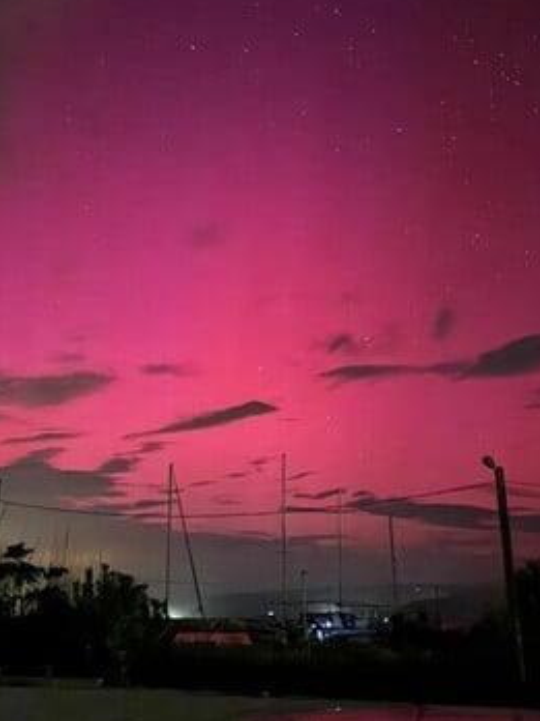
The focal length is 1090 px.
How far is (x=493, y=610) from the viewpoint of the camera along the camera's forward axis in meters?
28.7

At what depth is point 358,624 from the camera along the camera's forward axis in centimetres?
4775

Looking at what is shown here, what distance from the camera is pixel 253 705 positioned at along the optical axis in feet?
40.3

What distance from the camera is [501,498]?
24195 mm

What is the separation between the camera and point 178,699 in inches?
488

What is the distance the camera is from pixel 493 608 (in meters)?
28.9

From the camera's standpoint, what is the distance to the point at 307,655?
922 inches

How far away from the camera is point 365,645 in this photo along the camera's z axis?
1024 inches

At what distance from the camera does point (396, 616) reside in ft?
110
